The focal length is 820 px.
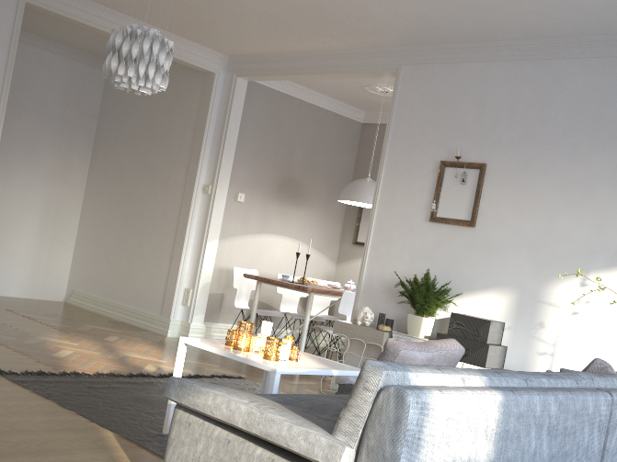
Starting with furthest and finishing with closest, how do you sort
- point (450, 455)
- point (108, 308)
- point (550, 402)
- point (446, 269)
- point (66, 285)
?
point (66, 285)
point (108, 308)
point (446, 269)
point (550, 402)
point (450, 455)

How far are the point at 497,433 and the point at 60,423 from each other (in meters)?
2.21

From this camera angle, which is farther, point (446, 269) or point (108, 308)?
point (108, 308)

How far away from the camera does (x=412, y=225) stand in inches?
248

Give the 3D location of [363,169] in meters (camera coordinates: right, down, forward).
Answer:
(0.64, -0.71, 9.51)

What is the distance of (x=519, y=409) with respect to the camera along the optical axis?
286 cm

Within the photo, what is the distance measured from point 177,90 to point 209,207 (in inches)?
52.4

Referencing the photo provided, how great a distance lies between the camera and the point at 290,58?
7.41 m

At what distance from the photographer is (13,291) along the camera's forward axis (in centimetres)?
881

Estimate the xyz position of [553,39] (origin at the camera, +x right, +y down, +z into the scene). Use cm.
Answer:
(166, -131, 561)

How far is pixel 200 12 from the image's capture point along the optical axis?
6.57m

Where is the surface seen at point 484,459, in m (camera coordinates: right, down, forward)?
(0.59, 0.77, 2.72)

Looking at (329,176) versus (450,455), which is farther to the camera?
(329,176)

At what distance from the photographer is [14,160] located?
28.4ft

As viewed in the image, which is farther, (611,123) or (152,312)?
(152,312)

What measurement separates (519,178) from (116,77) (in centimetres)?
290

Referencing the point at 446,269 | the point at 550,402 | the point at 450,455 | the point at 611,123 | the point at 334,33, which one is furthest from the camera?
the point at 334,33

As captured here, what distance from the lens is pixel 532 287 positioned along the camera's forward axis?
5540 millimetres

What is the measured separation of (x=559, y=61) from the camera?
5660 millimetres

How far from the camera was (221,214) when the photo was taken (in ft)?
26.3

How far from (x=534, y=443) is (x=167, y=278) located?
5545 mm

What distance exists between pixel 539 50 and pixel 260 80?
3.03 m

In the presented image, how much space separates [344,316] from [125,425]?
5423 millimetres
